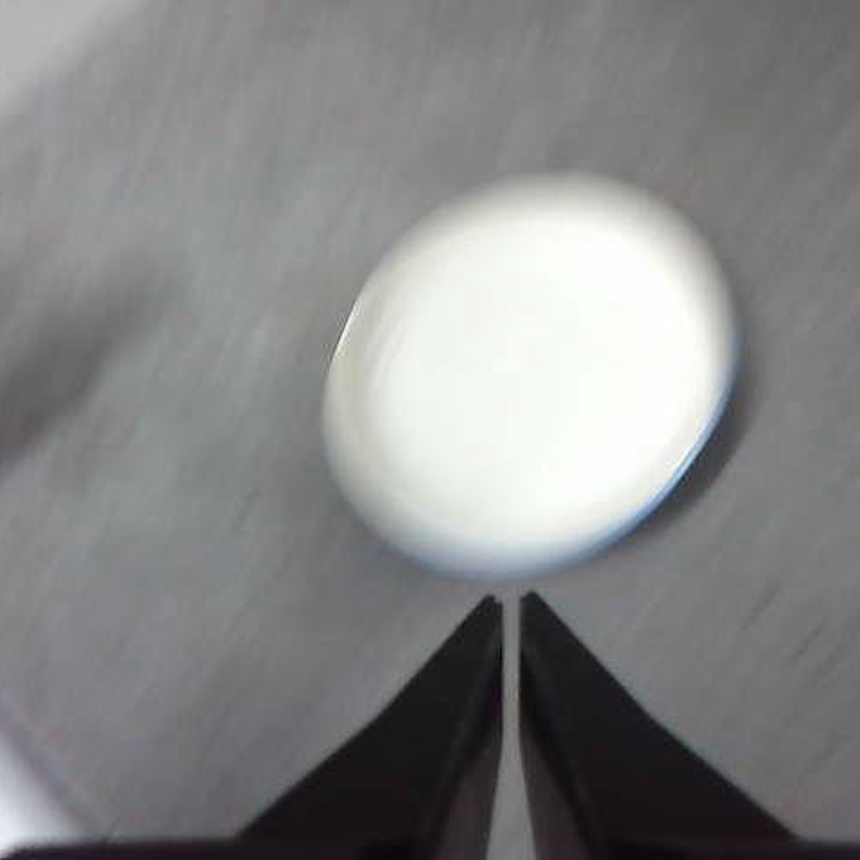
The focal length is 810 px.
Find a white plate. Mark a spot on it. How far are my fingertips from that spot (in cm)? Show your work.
Where the fingertips would meet: at (513, 621), depth ≈ 12.3 cm
White plate: at (529, 368), depth ≈ 45.0 cm
Ahead = object depth - fingertip depth = 45.0 - 12.3 = 32.7 cm
Right of the fingertips ≈ 1.2 cm
Down from the fingertips ≈ -6.3 cm
Distance = sqrt(ahead^2 + right^2 + down^2) = sqrt(32.7^2 + 1.2^2 + (-6.3)^2) = 33.3 cm
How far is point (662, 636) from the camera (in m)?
0.363
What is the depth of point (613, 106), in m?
0.549
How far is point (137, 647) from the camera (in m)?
0.422
